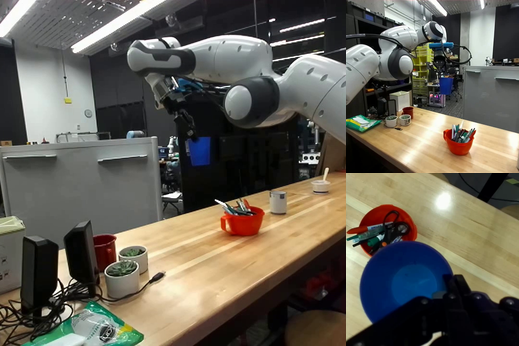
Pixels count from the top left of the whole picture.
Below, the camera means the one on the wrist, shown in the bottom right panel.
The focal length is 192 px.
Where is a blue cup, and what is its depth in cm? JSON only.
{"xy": [388, 275], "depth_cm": 19.1}
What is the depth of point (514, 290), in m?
0.514
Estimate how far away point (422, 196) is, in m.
0.554
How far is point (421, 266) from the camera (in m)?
0.199
